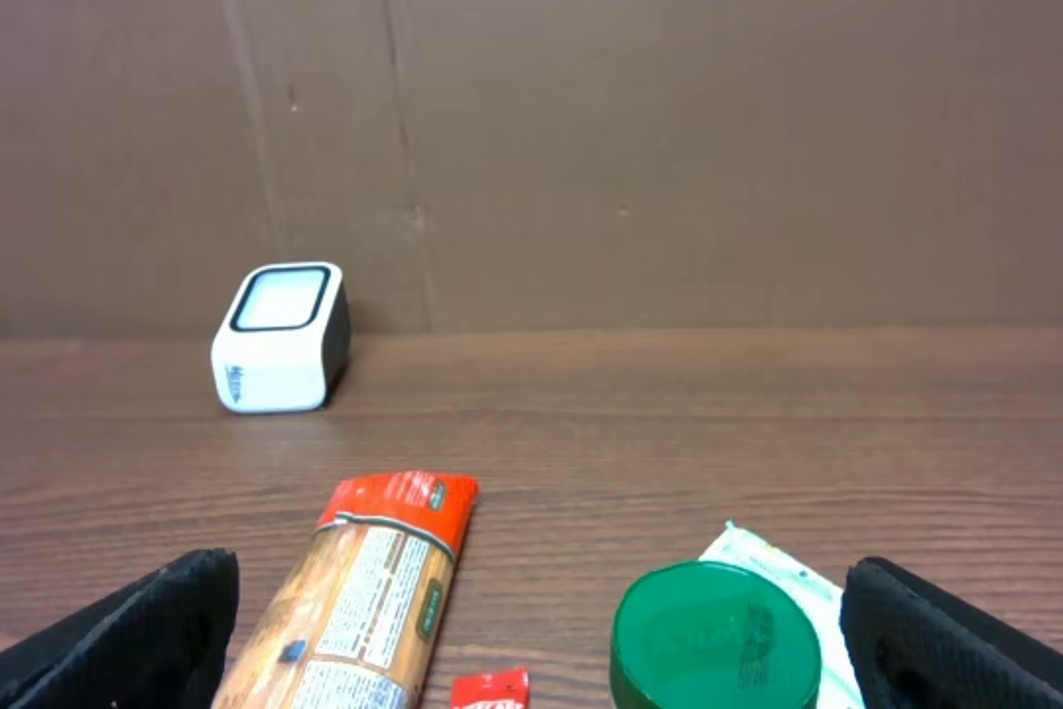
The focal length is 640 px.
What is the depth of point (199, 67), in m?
0.57
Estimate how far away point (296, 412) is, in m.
0.52
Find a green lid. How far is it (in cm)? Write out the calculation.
Pixel: (713, 637)
Endpoints: (613, 635), (813, 635)
Size in the image = 813 - 613 = 200 px
True size ~ 6.2 cm
Depth = focal length * true size / size in the image = 640 * 6.2 / 200 = 19.8 cm
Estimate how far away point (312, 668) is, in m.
0.26
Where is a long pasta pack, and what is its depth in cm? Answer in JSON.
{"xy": [337, 652], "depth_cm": 26.1}
